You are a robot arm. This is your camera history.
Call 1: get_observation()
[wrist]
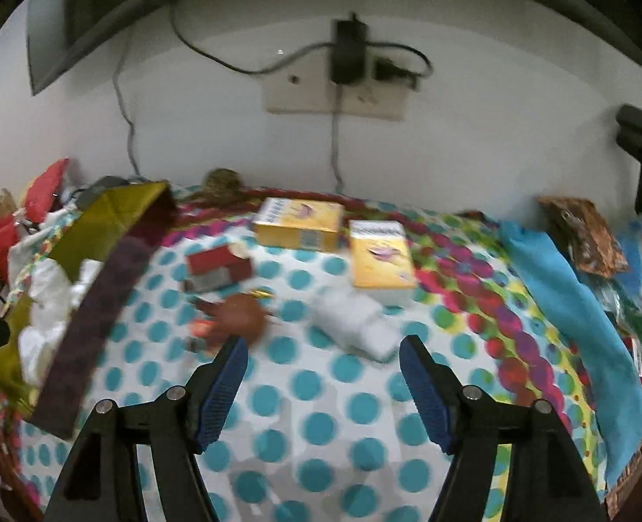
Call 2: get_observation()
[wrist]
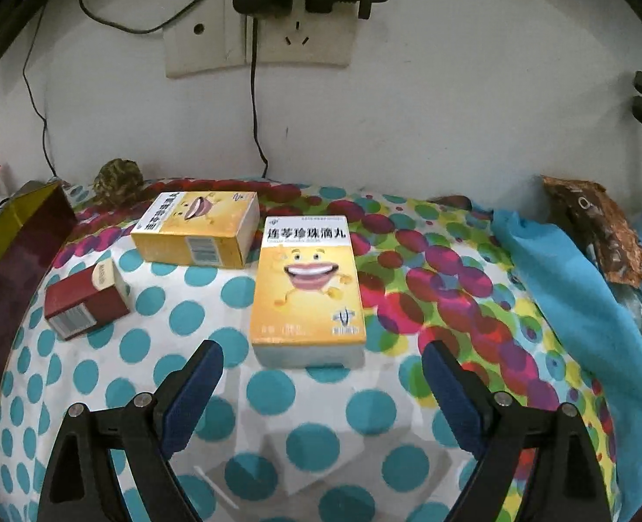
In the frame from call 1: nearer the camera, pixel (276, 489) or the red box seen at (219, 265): Pixel (276, 489)
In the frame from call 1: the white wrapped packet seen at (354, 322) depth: 17.5 centimeters
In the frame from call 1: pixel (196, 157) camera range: 37.4 centimeters
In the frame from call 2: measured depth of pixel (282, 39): 15.5 centimeters
